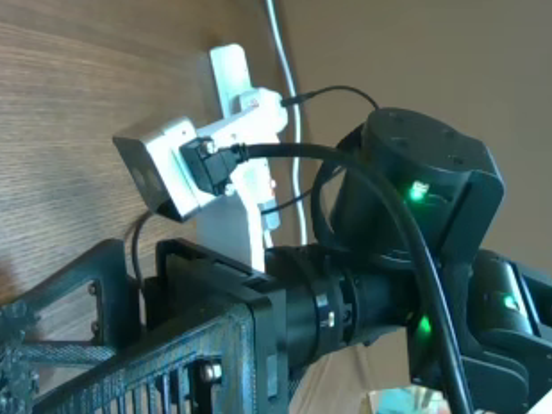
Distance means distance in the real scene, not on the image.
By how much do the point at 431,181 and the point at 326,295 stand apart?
71mm

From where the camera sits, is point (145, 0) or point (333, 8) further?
point (333, 8)

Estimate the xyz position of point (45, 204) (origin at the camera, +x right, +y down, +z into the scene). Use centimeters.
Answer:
(-12.6, -0.2, 32.6)

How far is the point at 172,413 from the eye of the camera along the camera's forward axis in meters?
0.20

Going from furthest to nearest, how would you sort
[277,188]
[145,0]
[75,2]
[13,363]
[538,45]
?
[538,45] → [277,188] → [145,0] → [75,2] → [13,363]

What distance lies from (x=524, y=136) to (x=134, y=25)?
0.66m

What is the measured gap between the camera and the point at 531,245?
91.6 centimetres

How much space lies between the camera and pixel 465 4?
870mm

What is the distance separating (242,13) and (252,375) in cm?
63.4

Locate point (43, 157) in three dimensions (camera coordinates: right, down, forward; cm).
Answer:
(-12.9, -2.8, 33.1)

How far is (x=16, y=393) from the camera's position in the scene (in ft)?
0.32

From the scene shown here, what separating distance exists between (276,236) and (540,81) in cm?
49.6

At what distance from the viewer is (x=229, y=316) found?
0.19 meters

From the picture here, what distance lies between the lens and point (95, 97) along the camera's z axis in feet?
1.28

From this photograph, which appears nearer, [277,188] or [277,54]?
[277,188]

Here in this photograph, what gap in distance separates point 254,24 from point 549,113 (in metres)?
0.47

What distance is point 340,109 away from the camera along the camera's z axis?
3.131ft

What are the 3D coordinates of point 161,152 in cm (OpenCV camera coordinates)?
(-4.3, -2.1, 22.3)

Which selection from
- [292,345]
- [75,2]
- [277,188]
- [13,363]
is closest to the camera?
[13,363]

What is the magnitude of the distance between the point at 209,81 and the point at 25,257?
33.3cm

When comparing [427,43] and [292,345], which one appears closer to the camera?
[292,345]

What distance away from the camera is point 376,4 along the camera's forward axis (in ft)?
2.98

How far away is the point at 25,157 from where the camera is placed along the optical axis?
31.7cm
